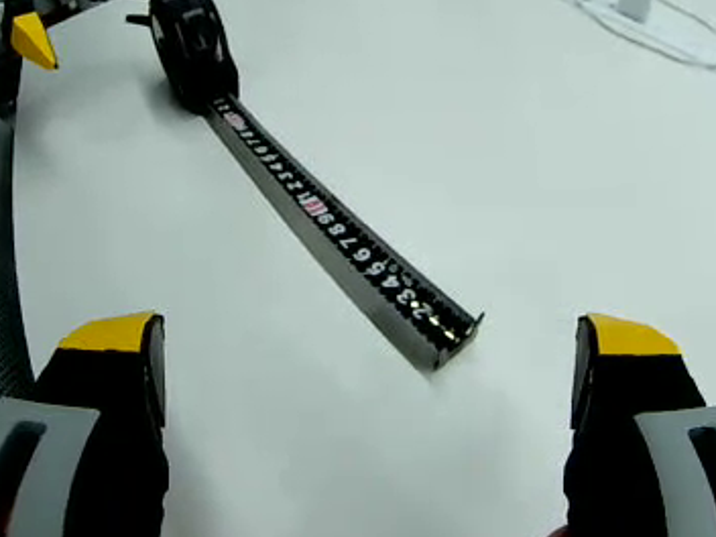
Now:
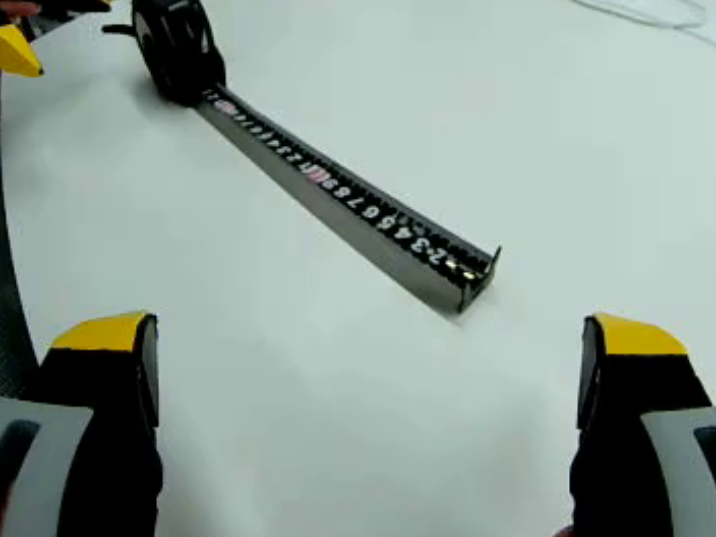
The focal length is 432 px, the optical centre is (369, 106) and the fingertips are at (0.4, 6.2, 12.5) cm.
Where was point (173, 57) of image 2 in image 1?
[185, 66]
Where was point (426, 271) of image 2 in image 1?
[407, 326]
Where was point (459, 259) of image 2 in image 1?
[442, 317]
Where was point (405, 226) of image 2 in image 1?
[394, 275]
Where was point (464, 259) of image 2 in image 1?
[447, 317]
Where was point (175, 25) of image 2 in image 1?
[189, 33]
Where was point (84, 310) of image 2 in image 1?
[88, 314]
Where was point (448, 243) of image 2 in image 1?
[434, 298]
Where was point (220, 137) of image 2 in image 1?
[226, 151]
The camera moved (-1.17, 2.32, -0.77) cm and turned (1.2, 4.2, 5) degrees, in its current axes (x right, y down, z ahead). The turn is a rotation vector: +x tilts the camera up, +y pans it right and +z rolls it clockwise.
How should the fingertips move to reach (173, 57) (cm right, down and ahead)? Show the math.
Same point in image 1: (185, 66)
Lens distortion: large, but it has little effect on this depth
Corrected for the turn = (185, 66) rotated by (-1.2, -4.2, -5) degrees = (144, 92)
Shift in y = 92 − 57 = 35 px
Pixels from centre = 92 − 106 = -14 px
Depth = (focal length × move down − pixels from centre × move ahead) ÷ shift = (432 × 2.32 − (-14) × (-0.77)) ÷ 35 = (1002.24 − 10.78) ÷ 35 = 991.46 ÷ 35 = 28.3 cm
Right of the camera ≈ -13.9 cm
Down from the camera ≈ -3.4 cm
From the fingertips = (right, down, depth) − fingertips = (-13.9, -3.4, 28.3) − (0.4, 6.2, 12.5) = (-14.3, -9.6, 15.8) cm
If I closed now, would that point be between the fingertips? no
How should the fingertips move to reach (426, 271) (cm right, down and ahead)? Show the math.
Same point in image 1: (407, 326)
Lens distortion: too large to triangulate
Estimated depth ≈ 16.9 cm
Right of the camera ≈ 2.3 cm
Down from the camera ≈ 6.9 cm
From the fingertips = (right, down, depth) − fingertips = (2.3, 6.9, 16.9) − (0.4, 6.2, 12.5) = (1.9, 0.7, 4.4) cm
If I closed now, would that point be between the fingertips? no
